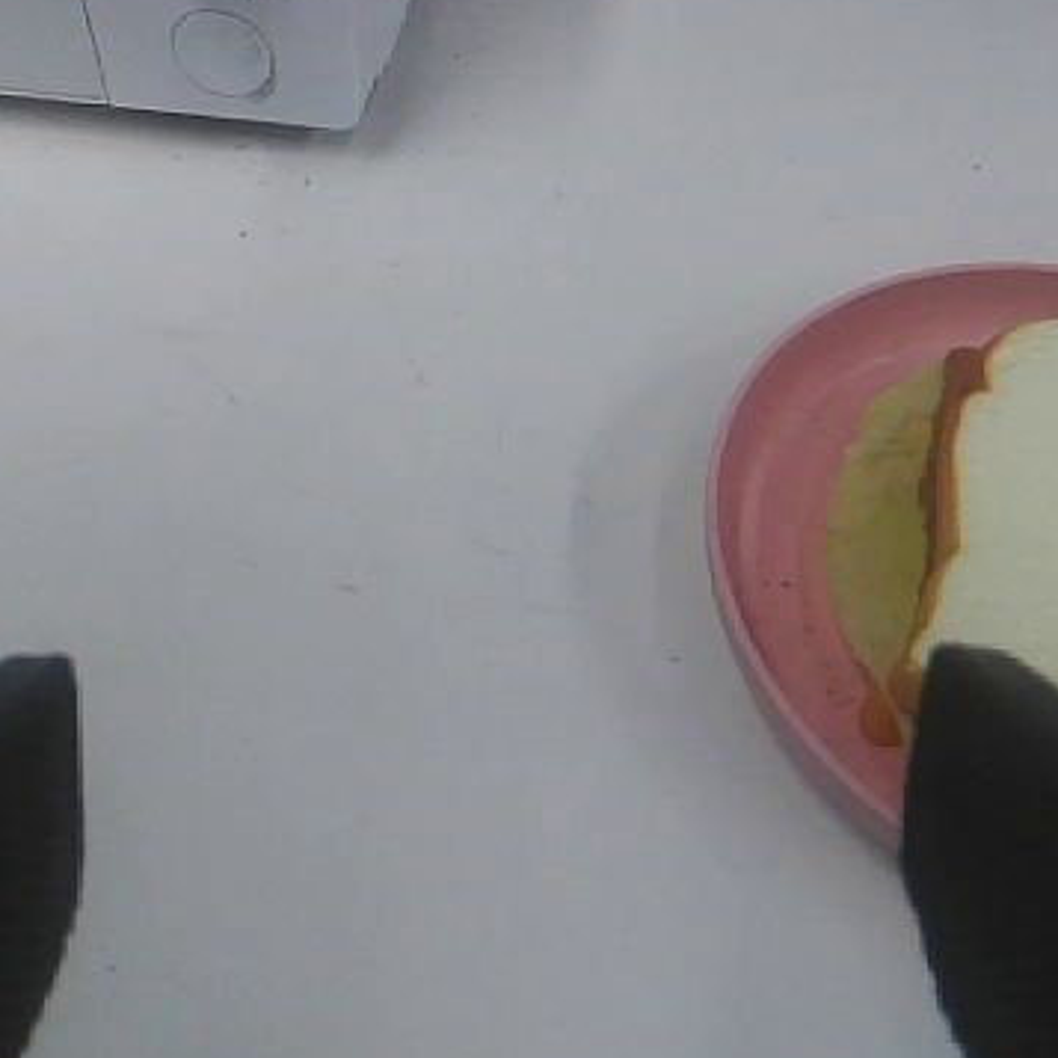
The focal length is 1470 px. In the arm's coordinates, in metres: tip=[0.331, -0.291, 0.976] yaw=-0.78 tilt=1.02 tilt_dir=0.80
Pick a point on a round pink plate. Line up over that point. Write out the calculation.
Round pink plate: at (777, 460)
Where the gripper would land: below the image
Gap right in the image: about 0.088 m
Gap up in the image: about 0.193 m
Image right, in the arm's axes = (cos(yaw), sin(yaw)) = (cos(-0.78), sin(-0.78)) = (0.711, -0.703)
Image up, in the arm's axes = (-sin(yaw), cos(yaw)) = (0.703, 0.711)
Move = gap right * image right + gap up * image up = 0.088 * (0.711, -0.703) + 0.193 * (0.703, 0.711) = (0.198, 0.075) m
Goal = tip + move = (0.331, -0.291) + (0.198, 0.075) = (0.529, -0.216) m
Length of the move = sqrt(0.198^2 + 0.075^2) = 0.212 m
Already lined up (within 0.02 m)? 0.212 >= 0.02, so no
